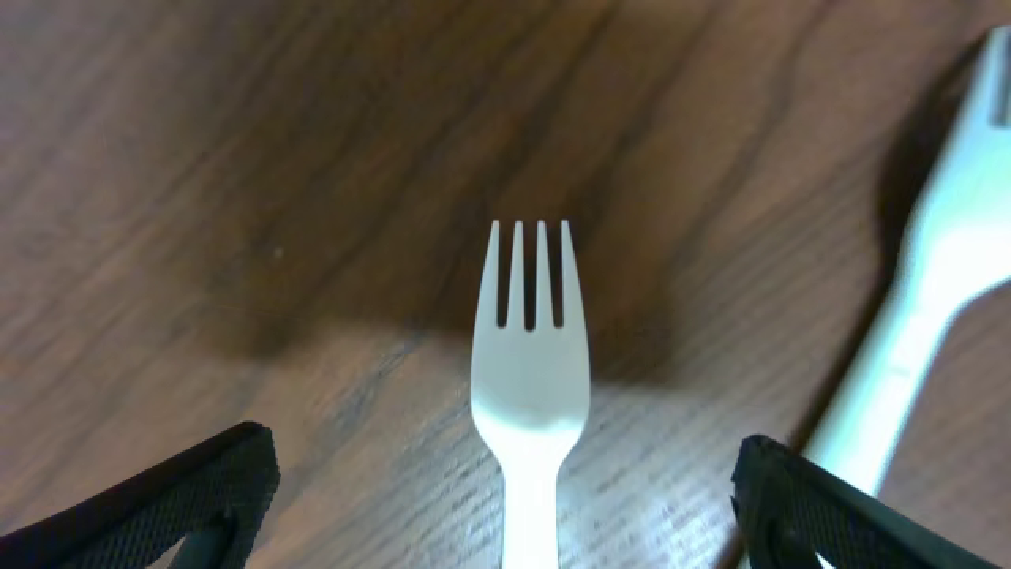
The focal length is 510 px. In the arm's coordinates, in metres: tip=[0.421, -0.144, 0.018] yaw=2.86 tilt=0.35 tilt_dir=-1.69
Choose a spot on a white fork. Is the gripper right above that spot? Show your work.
White fork: pixel (528, 364)
Going straight down, the gripper lands at: (504, 438)
Error right in the image ≈ 0.005 m
Error up in the image ≈ 0.016 m
Image right, in the arm's axes = (cos(yaw), sin(yaw)) = (cos(2.86), sin(2.86)) = (-0.961, 0.278)
Image up, in the arm's axes = (-sin(yaw), cos(yaw)) = (-0.278, -0.961)
Move = error right × image right + error up × image up = 0.005 × (-0.961, 0.278) + 0.016 × (-0.278, -0.961) = (-0.009, -0.014) m
Goal = tip + move = (0.421, -0.144) + (-0.009, -0.014) = (0.412, -0.158) m
Length of the move = √((-0.009)² + (-0.014)²) = 0.017 m
Lined up (within 0.02 m)? 0.017 < 0.02, so yes
